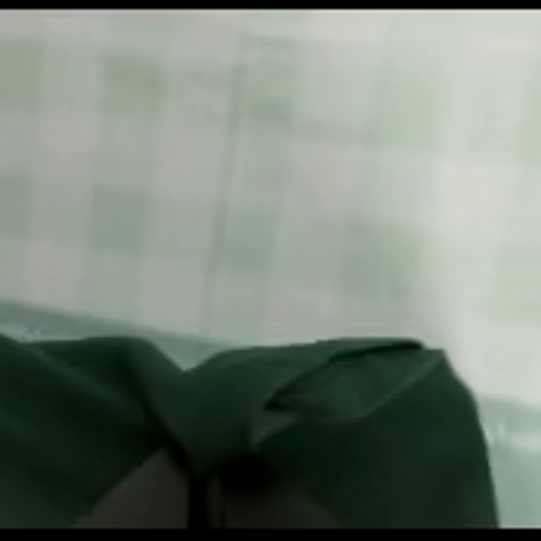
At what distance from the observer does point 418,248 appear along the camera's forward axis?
40.1cm

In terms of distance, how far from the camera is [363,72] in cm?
40.3

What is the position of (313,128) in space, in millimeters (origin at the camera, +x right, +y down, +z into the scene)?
(24, -80, 408)

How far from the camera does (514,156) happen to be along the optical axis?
391 mm

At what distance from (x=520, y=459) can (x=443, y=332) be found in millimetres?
78

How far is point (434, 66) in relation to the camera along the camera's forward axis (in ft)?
1.305

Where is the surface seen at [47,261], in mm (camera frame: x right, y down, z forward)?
(-142, -6, 441)

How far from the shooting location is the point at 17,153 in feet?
1.442

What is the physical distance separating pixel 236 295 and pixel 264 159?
0.081m

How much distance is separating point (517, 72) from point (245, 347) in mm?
207

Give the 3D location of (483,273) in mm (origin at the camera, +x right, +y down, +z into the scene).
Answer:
(114, 2, 395)

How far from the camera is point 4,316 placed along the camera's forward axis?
449mm

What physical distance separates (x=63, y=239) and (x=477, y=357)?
25.4 centimetres

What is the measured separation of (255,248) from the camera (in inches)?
16.44

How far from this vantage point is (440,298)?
400 millimetres

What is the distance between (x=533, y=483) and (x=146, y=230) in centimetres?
25.8

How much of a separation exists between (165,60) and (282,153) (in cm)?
9.0

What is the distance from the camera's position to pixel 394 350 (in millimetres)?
403
